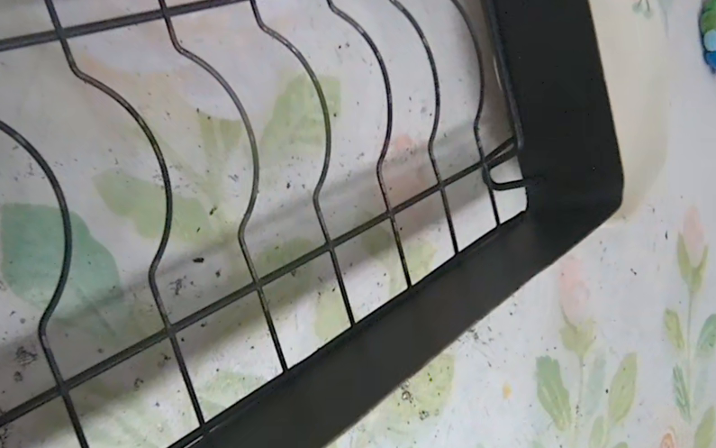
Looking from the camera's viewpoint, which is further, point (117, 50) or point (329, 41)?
point (329, 41)

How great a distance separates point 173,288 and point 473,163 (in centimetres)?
17.5

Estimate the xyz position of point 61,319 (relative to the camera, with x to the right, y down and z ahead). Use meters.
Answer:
(-0.095, 0.028, 0.184)

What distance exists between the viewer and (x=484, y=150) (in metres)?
0.327

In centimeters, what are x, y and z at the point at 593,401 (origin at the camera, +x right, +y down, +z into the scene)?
(14.9, 10.7, 40.1)

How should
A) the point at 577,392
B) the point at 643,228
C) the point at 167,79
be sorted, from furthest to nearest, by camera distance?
1. the point at 643,228
2. the point at 577,392
3. the point at 167,79

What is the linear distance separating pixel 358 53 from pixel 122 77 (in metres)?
0.110

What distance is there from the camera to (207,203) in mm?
220

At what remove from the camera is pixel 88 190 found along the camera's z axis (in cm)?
19.2

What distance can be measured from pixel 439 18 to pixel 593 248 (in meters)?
0.191

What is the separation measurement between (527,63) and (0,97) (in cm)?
23.0

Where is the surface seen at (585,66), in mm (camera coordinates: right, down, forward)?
(100, -66, 287)

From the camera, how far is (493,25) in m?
0.307

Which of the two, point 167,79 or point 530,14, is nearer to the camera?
point 167,79

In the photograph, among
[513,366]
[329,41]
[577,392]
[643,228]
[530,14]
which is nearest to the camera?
[329,41]

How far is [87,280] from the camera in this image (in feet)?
0.625

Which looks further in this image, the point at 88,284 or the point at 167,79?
the point at 167,79

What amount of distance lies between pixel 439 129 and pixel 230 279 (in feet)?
0.448

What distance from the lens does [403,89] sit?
11.49 inches

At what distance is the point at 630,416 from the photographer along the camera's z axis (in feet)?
1.421

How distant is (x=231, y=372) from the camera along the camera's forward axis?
22.4 cm

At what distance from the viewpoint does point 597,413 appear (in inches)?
15.91

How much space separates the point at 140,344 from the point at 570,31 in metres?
0.225
